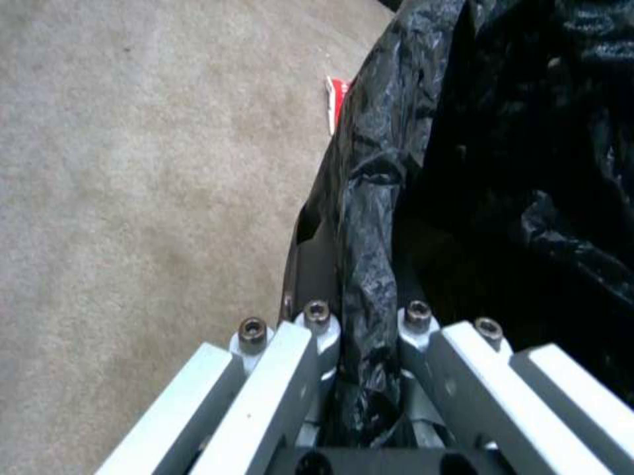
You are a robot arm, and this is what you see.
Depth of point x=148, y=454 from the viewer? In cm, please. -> About 6.0 cm
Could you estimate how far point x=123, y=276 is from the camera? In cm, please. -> About 40.0 cm
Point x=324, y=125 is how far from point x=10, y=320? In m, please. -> About 0.591 m
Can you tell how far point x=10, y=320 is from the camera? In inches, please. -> About 13.0 in
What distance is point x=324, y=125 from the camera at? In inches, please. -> About 29.3 in
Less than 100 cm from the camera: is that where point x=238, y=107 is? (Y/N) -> Y
